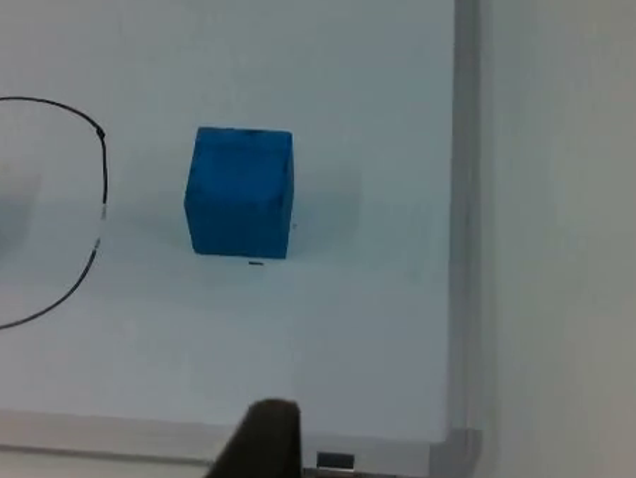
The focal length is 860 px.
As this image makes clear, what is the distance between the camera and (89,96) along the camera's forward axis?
52.8 centimetres

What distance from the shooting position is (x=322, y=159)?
0.496 metres

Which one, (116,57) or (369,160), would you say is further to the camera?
(116,57)

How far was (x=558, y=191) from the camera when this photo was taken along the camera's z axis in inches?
19.03

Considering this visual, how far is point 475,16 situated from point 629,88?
10.7 centimetres

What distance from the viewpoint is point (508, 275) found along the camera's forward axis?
456 mm

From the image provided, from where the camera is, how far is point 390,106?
20.28 inches

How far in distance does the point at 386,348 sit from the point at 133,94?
0.227 m

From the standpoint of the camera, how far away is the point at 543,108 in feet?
1.693

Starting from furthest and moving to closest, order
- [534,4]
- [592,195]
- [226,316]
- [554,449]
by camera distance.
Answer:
[534,4] → [592,195] → [226,316] → [554,449]

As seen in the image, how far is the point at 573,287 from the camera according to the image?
45.1 centimetres

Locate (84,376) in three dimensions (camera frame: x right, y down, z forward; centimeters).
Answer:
(-11.5, 6.8, 43.1)

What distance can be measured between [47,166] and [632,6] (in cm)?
38.1

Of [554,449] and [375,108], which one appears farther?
[375,108]

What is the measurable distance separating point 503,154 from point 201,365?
8.32 inches

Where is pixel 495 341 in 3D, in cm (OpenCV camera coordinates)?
(9.0, 5.2, 43.6)

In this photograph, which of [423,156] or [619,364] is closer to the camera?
[619,364]

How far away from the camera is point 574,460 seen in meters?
0.402

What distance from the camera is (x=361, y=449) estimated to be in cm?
40.3

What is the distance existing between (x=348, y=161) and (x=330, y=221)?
4.2 cm

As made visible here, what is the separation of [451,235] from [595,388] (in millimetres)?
108

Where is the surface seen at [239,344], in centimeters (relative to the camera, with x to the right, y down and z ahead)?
(-4.0, 5.3, 43.6)

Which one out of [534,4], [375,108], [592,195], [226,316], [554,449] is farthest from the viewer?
[534,4]
